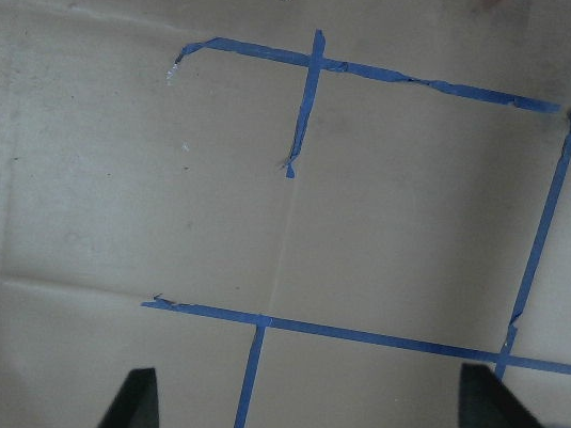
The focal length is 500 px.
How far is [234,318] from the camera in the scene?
18.44 inches

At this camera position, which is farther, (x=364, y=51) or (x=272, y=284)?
(x=272, y=284)

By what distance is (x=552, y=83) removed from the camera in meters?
0.44

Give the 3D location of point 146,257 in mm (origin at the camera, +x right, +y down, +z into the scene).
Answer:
(-126, 40, 450)

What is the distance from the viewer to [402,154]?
443 millimetres

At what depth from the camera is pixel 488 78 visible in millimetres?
433

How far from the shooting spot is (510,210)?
461 millimetres

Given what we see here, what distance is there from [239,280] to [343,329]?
0.11 metres

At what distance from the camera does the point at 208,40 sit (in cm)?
41.1

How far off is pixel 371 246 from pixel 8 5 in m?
0.37

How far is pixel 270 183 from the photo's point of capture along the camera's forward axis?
1.450 ft

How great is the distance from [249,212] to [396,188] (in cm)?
13.4

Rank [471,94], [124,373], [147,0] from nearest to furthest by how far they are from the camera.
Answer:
[147,0] → [471,94] → [124,373]

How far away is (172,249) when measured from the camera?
1.476 ft

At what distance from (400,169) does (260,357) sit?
22.0 cm

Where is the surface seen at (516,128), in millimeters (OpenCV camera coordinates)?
(204, -76, 445)

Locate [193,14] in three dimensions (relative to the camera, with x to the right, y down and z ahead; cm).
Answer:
(-7.6, -16.6, 40.6)

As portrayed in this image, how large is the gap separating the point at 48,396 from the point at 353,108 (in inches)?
15.57

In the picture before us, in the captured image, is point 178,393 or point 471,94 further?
point 178,393

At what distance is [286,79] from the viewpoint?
42.3 centimetres

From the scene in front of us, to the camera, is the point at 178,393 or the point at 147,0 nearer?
the point at 147,0

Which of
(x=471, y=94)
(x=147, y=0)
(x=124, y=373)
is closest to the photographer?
(x=147, y=0)

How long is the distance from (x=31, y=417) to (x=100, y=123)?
0.971 feet
